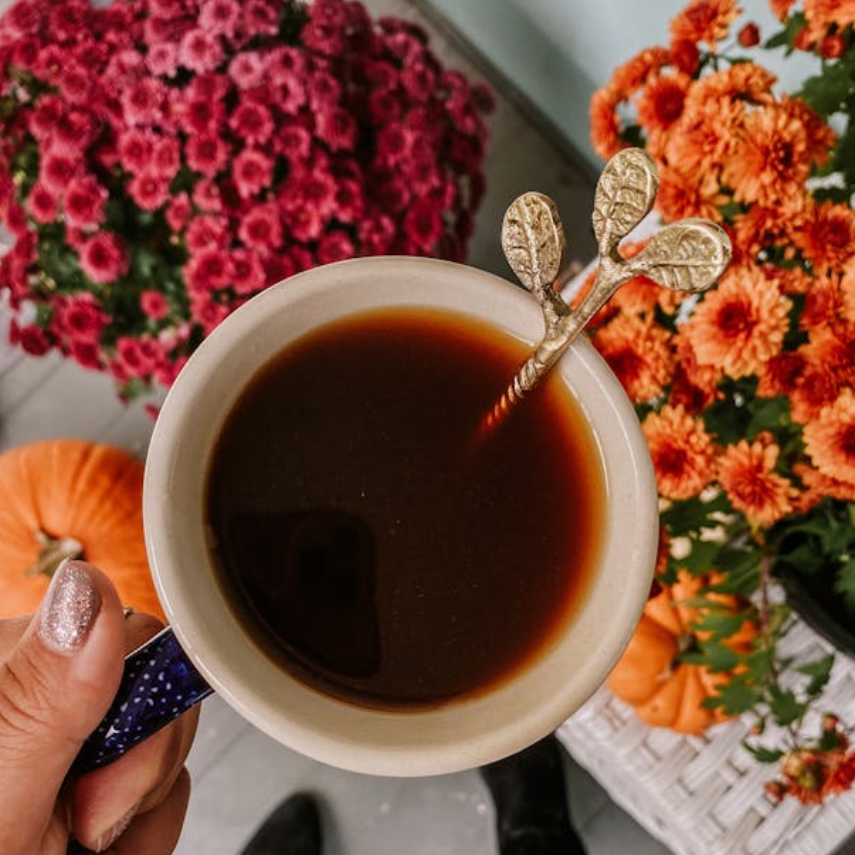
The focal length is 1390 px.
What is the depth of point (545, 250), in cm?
25.3
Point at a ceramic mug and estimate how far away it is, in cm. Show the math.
Location: (274, 686)
Edge pixels: (82, 750), (635, 418)
Apparent size = sqrt((635 - 82)^2 + (750 - 418)^2) = 645 px
Real size ≈ 11.9 cm
Distance from the camera = focal length * real size / apparent size = 1390 * 11.9 / 645 = 25.6 cm
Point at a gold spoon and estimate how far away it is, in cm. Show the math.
Location: (611, 224)
Edge pixels: (484, 426), (699, 219)
Apparent size = sqrt((699 - 484)^2 + (426 - 219)^2) = 298 px
Real size ≈ 5.3 cm
Distance from the camera = focal length * real size / apparent size = 1390 * 5.3 / 298 = 24.7 cm
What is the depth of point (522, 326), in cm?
26.6
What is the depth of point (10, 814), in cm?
26.5
